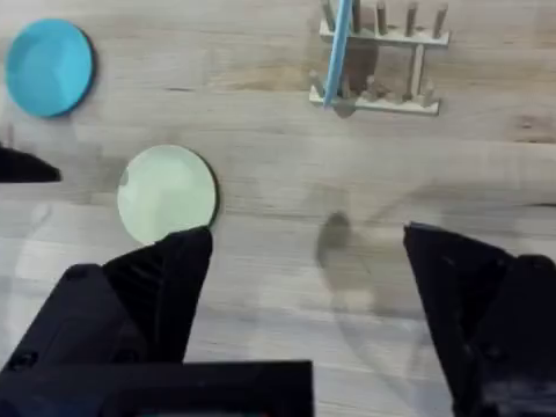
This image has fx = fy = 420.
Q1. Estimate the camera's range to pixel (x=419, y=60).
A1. about 40.9 centimetres

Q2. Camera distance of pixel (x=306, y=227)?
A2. about 43.9 centimetres

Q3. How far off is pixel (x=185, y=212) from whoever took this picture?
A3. about 47.2 centimetres

